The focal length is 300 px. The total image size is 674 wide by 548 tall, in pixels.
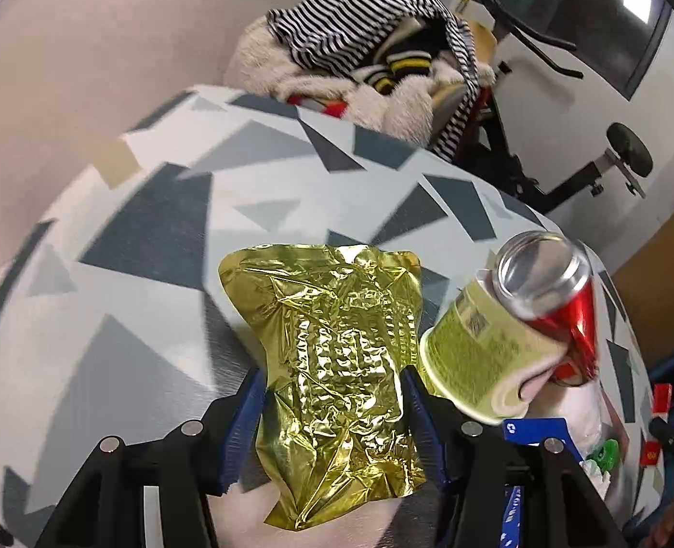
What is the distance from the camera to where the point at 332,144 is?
359 millimetres

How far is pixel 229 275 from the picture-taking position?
0.137m

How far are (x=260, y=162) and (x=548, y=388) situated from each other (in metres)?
0.376

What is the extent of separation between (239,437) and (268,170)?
0.871ft

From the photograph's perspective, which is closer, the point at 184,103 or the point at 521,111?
the point at 184,103

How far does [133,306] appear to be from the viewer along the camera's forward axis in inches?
6.42

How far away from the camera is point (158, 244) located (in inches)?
7.74

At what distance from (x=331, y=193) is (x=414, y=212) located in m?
0.095

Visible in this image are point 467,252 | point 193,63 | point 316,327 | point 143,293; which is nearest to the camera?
point 316,327

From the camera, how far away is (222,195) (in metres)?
0.246

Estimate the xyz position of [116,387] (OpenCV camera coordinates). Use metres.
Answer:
(-0.131, 0.065, 0.130)

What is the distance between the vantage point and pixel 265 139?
32.5 cm

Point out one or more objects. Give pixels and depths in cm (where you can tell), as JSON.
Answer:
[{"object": "patterned table", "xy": [139, 262], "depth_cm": 18.2}, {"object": "crumpled gold foil pouch", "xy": [332, 311], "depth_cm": 12.9}, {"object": "red drink can", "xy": [559, 291]}, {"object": "green paper cup", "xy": [477, 354]}]

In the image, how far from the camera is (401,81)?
512 millimetres

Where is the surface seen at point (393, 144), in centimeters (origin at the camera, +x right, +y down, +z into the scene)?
(8.6, -19.8, 41.8)

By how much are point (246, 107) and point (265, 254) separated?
336 mm

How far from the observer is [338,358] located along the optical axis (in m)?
0.118

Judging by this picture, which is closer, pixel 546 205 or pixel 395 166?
pixel 395 166
